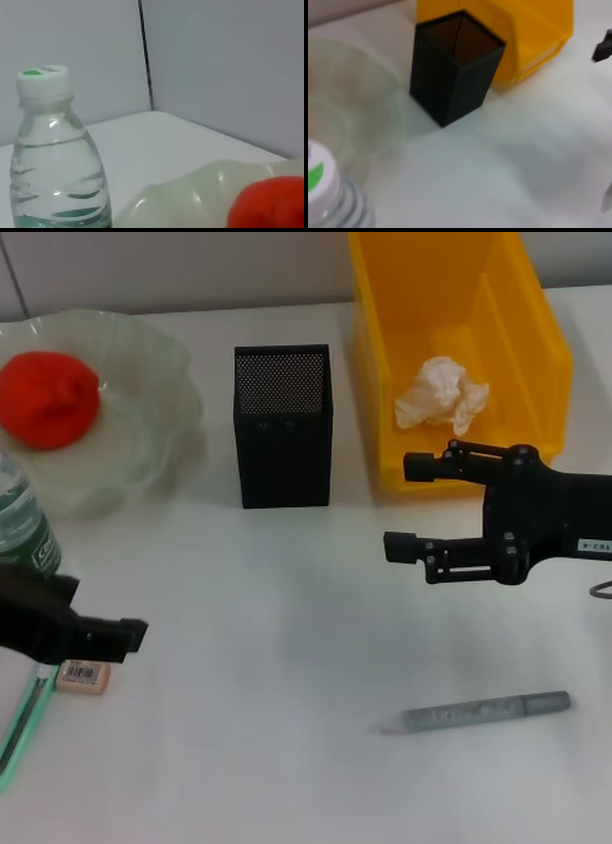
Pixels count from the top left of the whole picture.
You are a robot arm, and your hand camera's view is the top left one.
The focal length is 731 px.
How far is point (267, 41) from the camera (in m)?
0.735
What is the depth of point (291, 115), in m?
0.724
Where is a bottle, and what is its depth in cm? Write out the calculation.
Pixel: (61, 210)
Endpoints: (12, 214), (110, 200)
Span in pixels = sqrt((110 - 12)**2 + (214 - 200)**2) = 99 px
Real span ~ 5.9 cm
Depth = focal length * real span / span in pixels = 731 * 5.9 / 99 = 43.6 cm
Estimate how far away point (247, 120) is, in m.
0.792
